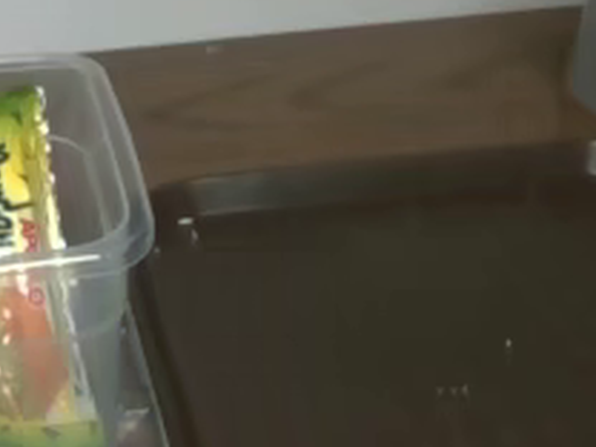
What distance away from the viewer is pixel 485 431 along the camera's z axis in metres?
0.339

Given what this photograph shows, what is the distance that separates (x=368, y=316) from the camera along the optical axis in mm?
389

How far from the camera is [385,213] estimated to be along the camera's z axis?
45.7 centimetres

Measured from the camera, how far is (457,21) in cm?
69.1

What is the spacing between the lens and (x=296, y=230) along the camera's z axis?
43.9 centimetres

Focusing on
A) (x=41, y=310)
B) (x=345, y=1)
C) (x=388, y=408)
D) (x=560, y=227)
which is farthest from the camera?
(x=345, y=1)

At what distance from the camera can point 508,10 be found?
71.2 centimetres

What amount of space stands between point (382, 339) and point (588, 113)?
26.8cm

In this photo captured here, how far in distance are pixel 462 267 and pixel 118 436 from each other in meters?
0.180

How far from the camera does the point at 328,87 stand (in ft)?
1.902

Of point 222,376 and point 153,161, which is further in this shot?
point 153,161

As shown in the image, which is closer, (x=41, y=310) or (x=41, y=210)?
(x=41, y=310)

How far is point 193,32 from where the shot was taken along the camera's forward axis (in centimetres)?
62.5

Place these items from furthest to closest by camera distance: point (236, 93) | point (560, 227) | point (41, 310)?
point (236, 93), point (560, 227), point (41, 310)

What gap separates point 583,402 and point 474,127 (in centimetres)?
22.8

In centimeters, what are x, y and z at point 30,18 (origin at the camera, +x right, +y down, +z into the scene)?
(-17.1, -13.1, 57.7)

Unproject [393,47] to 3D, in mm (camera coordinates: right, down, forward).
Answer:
(64, -121, 640)

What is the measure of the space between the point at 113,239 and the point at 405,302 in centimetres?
17.6

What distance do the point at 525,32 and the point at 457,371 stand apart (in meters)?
0.381

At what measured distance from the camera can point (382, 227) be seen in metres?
0.447

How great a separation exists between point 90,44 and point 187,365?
31.5 centimetres

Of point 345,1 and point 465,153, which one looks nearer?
point 465,153

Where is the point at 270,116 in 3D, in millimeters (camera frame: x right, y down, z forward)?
(-17, -63, 541)
